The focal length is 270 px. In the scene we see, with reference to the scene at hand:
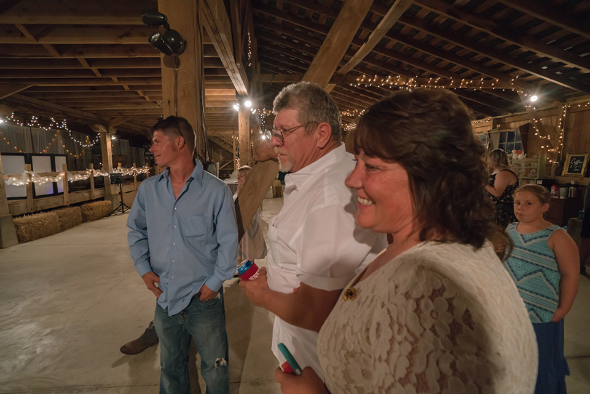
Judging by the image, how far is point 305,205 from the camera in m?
1.20

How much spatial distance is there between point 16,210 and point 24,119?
447cm

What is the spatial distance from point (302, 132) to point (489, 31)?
528 cm

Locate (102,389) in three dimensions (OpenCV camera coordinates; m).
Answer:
(-1.71, 1.71, 2.37)

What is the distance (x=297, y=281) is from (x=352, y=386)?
1.99ft

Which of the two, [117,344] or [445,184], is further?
[117,344]

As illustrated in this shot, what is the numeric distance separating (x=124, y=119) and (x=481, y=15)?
472 inches

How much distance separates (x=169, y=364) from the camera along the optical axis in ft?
5.96

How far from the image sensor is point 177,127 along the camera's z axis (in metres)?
1.83

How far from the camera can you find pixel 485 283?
0.57m

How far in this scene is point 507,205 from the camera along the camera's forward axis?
341cm

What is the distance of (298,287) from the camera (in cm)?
112

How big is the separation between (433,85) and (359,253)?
7.07 metres

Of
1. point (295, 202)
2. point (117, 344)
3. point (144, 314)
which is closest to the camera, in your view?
point (295, 202)

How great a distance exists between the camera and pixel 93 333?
315 cm

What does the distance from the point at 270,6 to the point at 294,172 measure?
569 cm

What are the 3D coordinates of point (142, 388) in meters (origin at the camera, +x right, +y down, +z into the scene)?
(-1.35, 1.70, 2.37)

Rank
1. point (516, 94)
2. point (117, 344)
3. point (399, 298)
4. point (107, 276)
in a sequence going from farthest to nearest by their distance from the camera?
point (516, 94), point (107, 276), point (117, 344), point (399, 298)

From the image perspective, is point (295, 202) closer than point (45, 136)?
Yes

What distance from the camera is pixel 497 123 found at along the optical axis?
8.59 metres

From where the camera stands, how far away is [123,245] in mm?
6508

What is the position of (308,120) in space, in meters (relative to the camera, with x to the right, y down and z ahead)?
(0.07, -0.41, 1.43)

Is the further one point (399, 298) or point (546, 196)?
point (546, 196)
